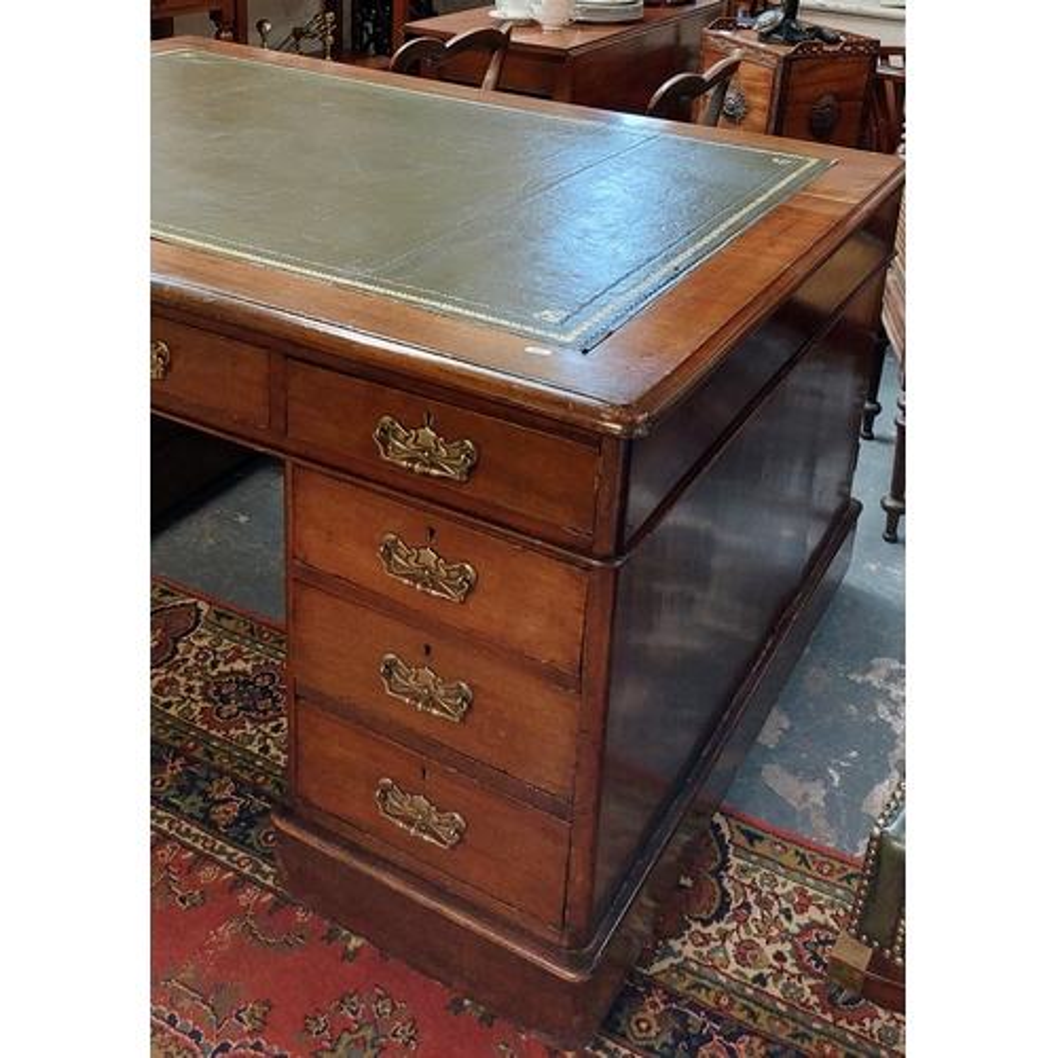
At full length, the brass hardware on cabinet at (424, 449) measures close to 0.11 m.
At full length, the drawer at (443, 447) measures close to 0.34 m.
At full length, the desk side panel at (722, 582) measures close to 0.88 m.
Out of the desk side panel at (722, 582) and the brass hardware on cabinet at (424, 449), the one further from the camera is the desk side panel.
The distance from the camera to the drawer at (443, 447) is 2.00 m.
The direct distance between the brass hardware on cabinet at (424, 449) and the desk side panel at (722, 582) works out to 0.56 m.
